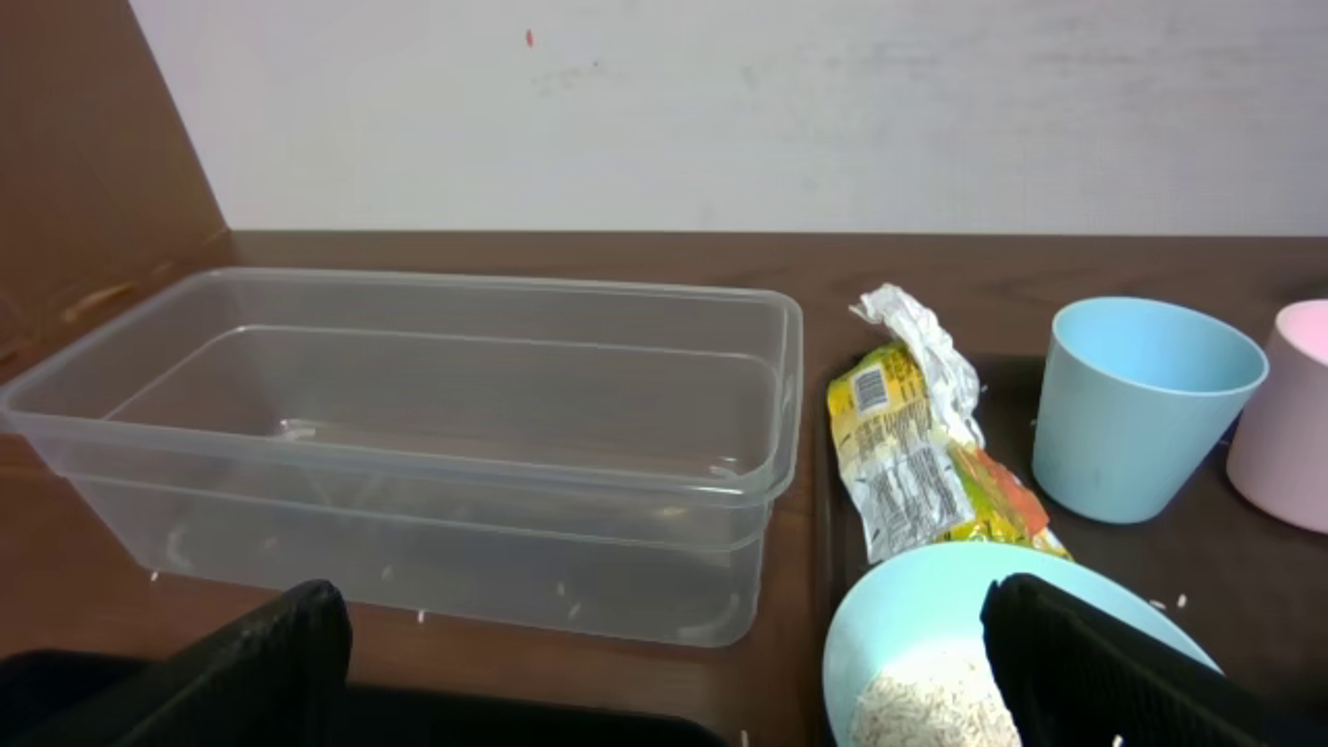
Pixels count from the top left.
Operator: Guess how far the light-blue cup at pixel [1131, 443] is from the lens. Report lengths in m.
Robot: About 0.273 metres.
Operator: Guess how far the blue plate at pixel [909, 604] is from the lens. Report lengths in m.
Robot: About 0.243 metres.
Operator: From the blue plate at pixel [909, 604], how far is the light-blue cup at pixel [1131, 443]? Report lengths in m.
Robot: Best guess: 0.120 metres.
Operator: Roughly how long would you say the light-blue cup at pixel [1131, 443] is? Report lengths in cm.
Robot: Somewhere around 9.9 centimetres.
